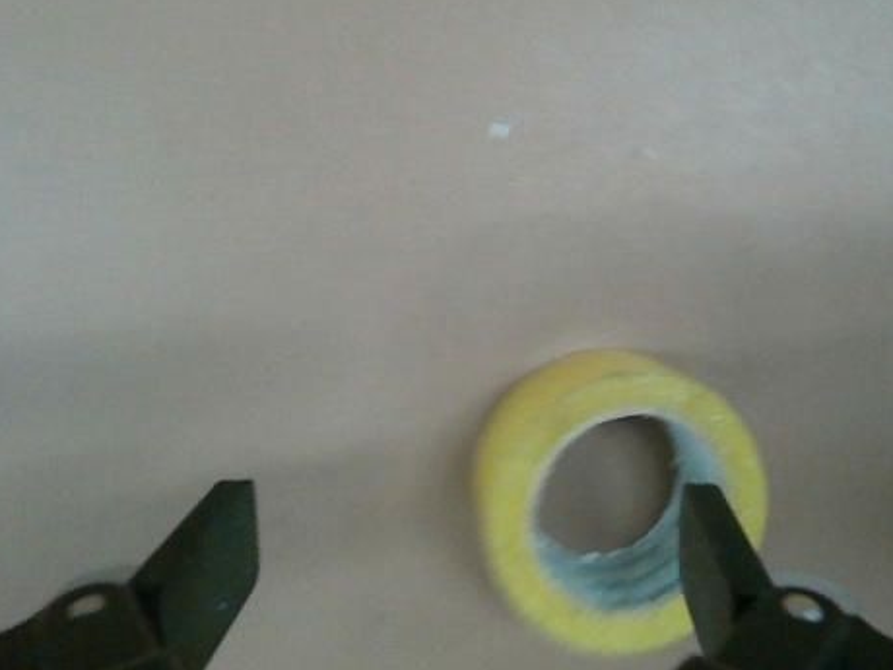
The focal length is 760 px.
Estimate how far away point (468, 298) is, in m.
0.320
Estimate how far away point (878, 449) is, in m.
0.352
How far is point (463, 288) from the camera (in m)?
0.320
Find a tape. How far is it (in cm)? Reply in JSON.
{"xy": [614, 601], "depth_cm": 30.4}
